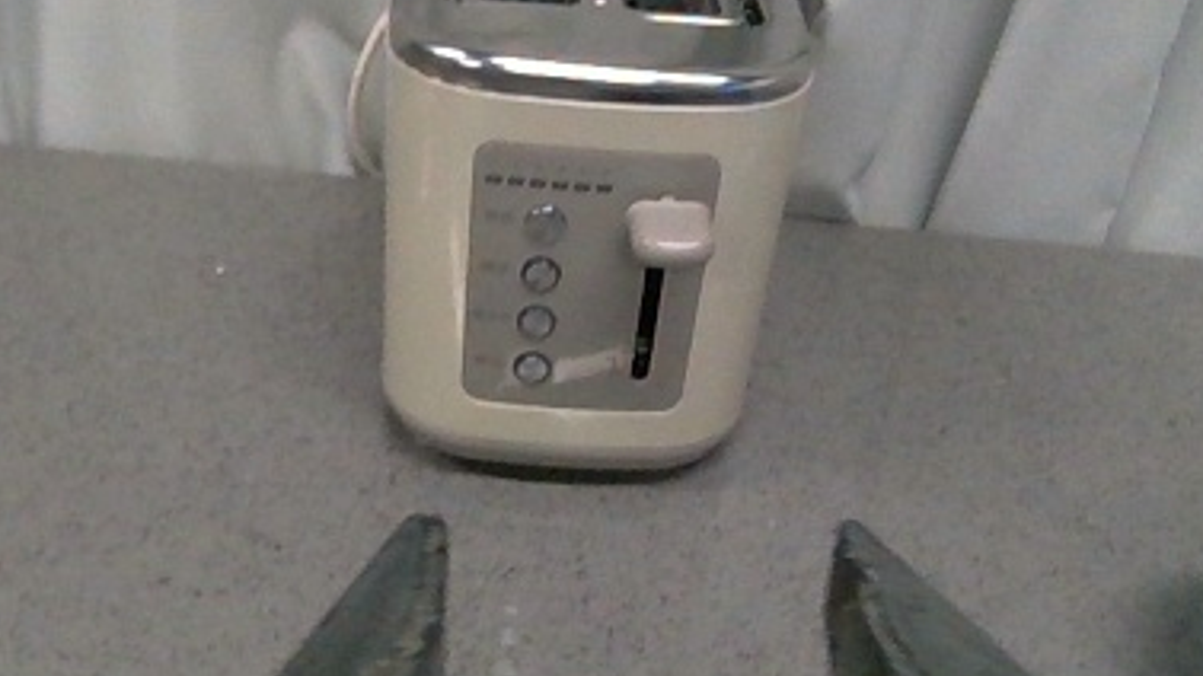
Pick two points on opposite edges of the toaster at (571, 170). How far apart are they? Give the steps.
True size ≈ 14.3 cm
Opposite edges: (383, 155), (787, 188)
Size in pixels = √((787 − 383)² + (188 − 155)²) = 405 px
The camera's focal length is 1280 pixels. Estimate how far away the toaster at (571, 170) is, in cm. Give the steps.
Depth = focal length × true size ÷ size in pixels = 1280 × 14.3 ÷ 405 = 45.2 cm
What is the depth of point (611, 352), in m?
0.474
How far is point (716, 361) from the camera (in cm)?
48.5
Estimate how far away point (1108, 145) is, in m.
0.675
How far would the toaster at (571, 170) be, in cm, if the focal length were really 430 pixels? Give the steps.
Depth = focal length × true size ÷ size in pixels = 430 × 14.3 ÷ 405 = 15.2 cm
